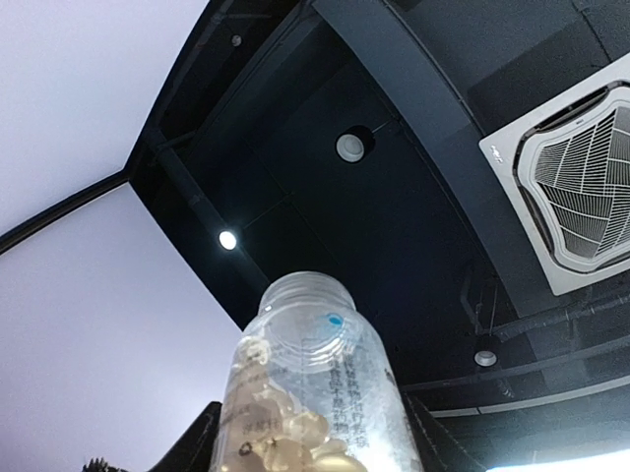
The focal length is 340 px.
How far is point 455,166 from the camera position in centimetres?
172.4

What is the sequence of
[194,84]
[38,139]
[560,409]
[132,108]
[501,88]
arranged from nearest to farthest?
[38,139]
[132,108]
[501,88]
[560,409]
[194,84]

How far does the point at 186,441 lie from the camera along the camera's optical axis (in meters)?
0.067

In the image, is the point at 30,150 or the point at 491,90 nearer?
the point at 30,150

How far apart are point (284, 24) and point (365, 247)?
1917 mm

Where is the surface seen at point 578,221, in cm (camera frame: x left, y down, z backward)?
(-125.8, -7.3, -121.2)

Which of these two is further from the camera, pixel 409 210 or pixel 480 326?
pixel 409 210

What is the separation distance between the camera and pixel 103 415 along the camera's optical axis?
59.4cm

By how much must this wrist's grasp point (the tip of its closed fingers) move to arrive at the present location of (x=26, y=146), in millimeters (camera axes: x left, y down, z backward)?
(496, -215, -344)

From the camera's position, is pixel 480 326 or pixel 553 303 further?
pixel 480 326

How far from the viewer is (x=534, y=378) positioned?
2065 mm

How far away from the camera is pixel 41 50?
30.9 centimetres

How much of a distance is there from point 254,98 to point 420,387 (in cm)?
278.4

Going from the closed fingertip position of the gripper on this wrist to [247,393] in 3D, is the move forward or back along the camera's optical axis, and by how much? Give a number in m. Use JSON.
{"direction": "back", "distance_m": 0.018}

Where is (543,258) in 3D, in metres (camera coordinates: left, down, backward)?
(-1.226, 0.107, -1.448)

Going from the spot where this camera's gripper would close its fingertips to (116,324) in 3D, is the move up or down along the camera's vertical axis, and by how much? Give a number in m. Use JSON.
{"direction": "down", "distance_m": 0.151}

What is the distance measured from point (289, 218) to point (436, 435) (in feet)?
10.426

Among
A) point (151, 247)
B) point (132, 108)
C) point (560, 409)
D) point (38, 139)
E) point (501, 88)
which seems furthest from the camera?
point (560, 409)

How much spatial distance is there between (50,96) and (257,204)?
2691 mm

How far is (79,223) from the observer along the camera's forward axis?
2.357ft

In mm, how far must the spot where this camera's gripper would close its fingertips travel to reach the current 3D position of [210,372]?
805

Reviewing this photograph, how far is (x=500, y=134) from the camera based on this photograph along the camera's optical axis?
1298mm

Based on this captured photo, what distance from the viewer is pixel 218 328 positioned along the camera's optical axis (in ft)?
2.817

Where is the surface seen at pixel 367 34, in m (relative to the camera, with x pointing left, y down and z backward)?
(-0.336, -1.113, -1.608)

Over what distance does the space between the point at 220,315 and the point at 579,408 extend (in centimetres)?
265.0

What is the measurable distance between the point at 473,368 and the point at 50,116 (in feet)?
9.391

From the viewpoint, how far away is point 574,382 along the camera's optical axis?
180.6 centimetres
